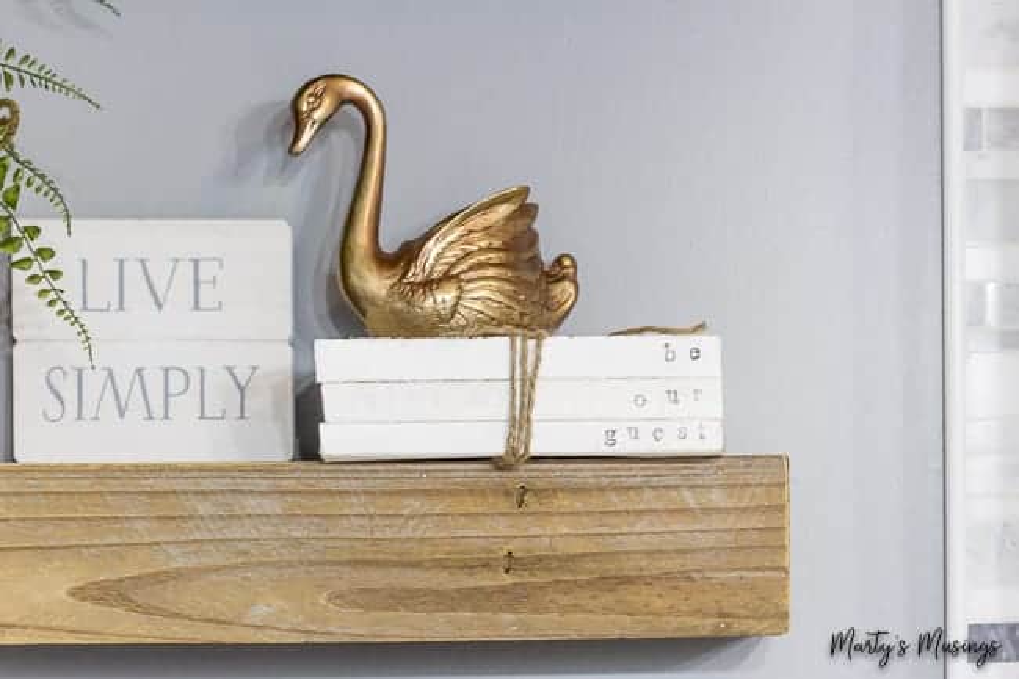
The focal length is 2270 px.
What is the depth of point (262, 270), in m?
1.283
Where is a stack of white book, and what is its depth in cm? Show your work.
Pixel: (482, 391)
Opposite edges: (322, 397), (720, 394)
Span in pixels = √((720 - 322)² + (397 - 394)²) = 398 px
True span ≈ 21.2 cm
Distance = focal length · true span / span in pixels = 2270 · 21.2 / 398 = 120.9 cm
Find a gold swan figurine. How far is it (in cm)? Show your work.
Pixel: (447, 254)
Opposite edges: (293, 119), (551, 330)
Span in pixels = √((551 - 293)² + (330 - 119)²) = 333 px
True span ≈ 18.4 cm
Distance = focal length · true span / span in pixels = 2270 · 18.4 / 333 = 125.4 cm
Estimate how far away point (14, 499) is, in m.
1.222
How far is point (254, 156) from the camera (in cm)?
132.1
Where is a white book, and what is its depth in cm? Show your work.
Pixel: (540, 441)
Opposite edges: (320, 441), (721, 438)
Span in pixels = √((721 - 320)² + (441 - 438)²) = 401 px
True span ≈ 21.4 cm
Distance = focal length · true span / span in pixels = 2270 · 21.4 / 401 = 121.1 cm
